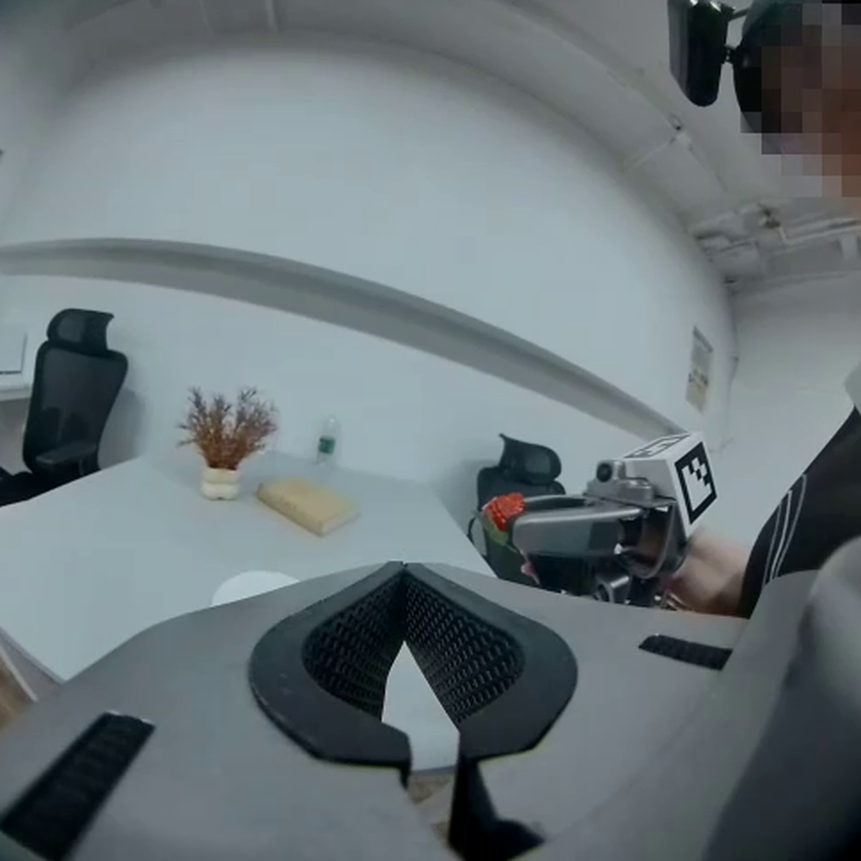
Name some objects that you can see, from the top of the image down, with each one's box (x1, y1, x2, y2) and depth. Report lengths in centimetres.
1. clear plastic bottle: [316, 415, 341, 465]; 103.7 cm
2. black office chair: [478, 435, 566, 586]; 103.5 cm
3. white flower vase: [201, 465, 240, 501]; 55.8 cm
4. beige book: [257, 478, 359, 536]; 60.7 cm

